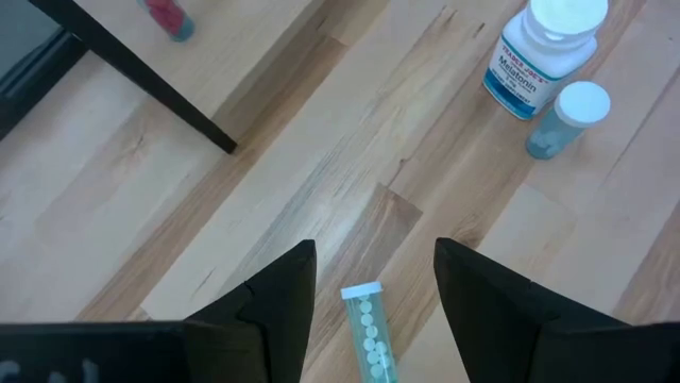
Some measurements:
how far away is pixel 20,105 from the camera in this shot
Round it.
13in

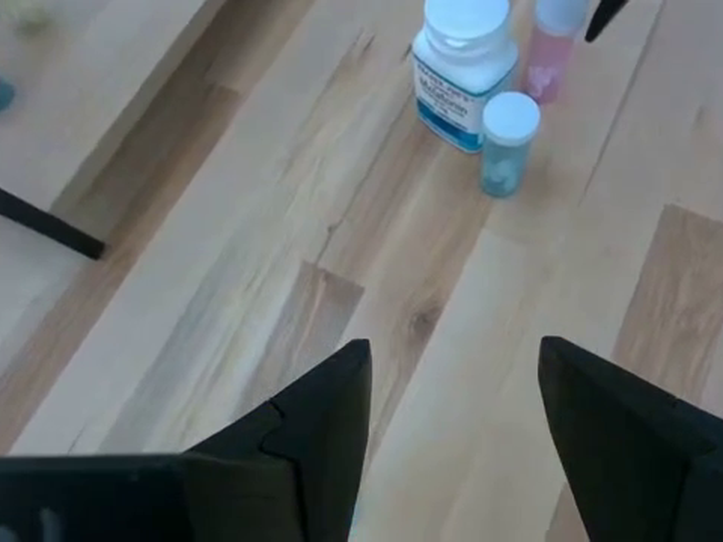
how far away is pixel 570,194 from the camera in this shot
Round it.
11in

